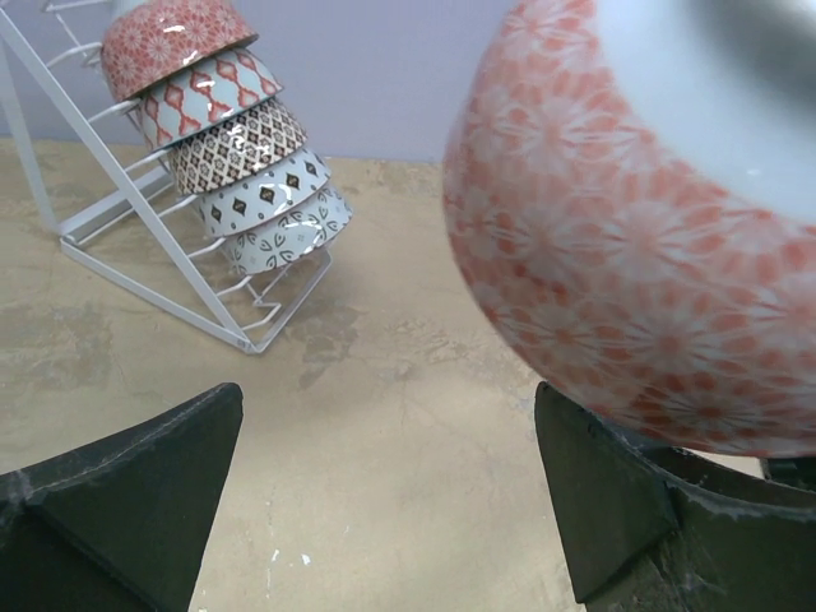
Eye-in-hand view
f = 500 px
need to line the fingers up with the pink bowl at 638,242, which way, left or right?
Right.
